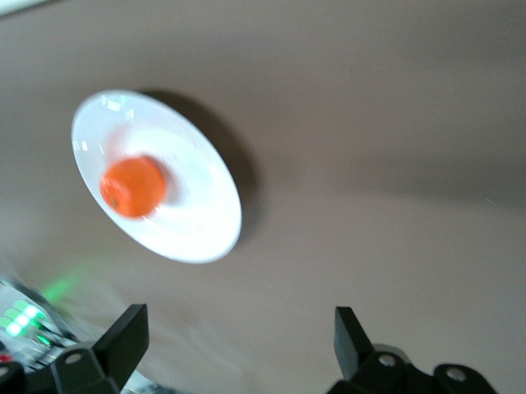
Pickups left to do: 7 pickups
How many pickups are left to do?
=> There are 7 pickups left to do.
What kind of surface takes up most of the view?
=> It is a plain, smooth, greyish-beige surface.
Vertical offset of the orange at pixel x=134, y=186 w.r.t. gripper axis, tool frame. A rough figure will do. Tell me briefly.
=> Roughly 49 mm up.
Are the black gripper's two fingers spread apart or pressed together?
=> Spread apart
The orange at pixel x=134, y=186, relative to the gripper: left side or right side? Tell me briefly.
=> Hmm, left.
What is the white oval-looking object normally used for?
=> It is normally used for holding or serving food.
How far is the plate at pixel x=196, y=218 from the end effector fingertips? A rough figure will do. Answer in a sentence.
=> The fingertips are 262 mm from the plate at pixel x=196, y=218.
